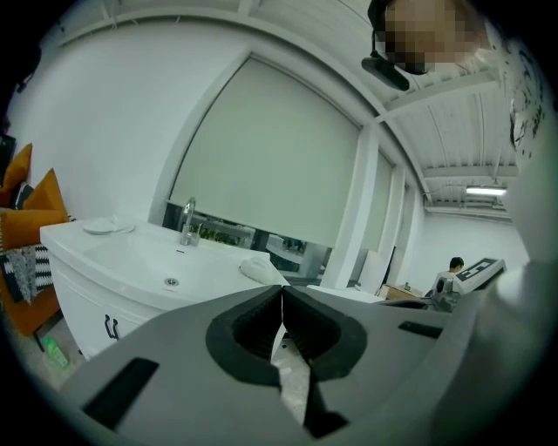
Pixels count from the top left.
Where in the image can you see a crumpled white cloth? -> (257, 266)
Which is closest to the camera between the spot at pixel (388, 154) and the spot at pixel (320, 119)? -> The spot at pixel (320, 119) is nearer the lens.
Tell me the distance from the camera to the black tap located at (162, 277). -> I can't answer that: there isn't a black tap in the photo.
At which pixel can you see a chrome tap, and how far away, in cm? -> (185, 235), 53.4 cm
